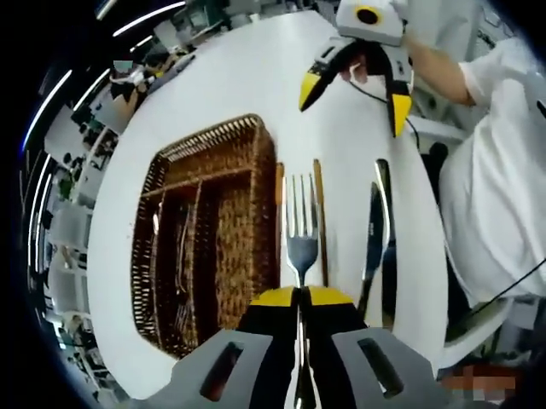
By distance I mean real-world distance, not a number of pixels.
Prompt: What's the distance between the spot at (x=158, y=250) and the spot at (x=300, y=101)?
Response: 269mm

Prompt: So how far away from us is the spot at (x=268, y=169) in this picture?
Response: 226mm

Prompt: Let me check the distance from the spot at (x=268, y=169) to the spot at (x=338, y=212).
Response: 102mm

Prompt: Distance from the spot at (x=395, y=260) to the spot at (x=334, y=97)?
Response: 277mm

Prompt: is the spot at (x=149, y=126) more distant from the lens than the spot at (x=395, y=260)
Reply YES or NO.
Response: YES

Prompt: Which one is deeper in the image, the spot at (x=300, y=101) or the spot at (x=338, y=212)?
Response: the spot at (x=338, y=212)

